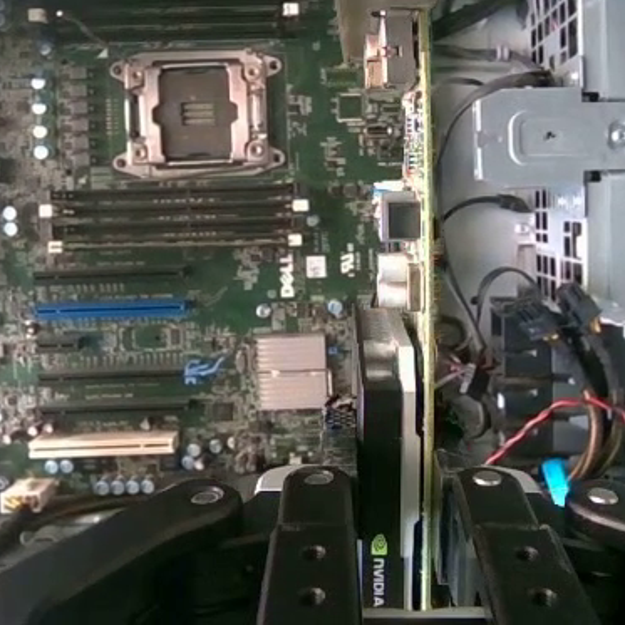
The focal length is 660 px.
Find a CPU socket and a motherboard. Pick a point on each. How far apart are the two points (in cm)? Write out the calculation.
CPU socket: pixel (193, 101), depth ≈ 39.6 cm
Motherboard: pixel (171, 151), depth ≈ 39.6 cm
Offset in the image plane ≈ 3.3 cm
Depth offset = 39.6 - 39.6 = 0.0 cm
Straight-line distance = √(offset in the image plane² + depth offset²) = √(3.3² + 0.0²) = 3.3 cm
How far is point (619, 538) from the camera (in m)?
0.092
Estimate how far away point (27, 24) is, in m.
0.392
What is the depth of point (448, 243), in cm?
41.6
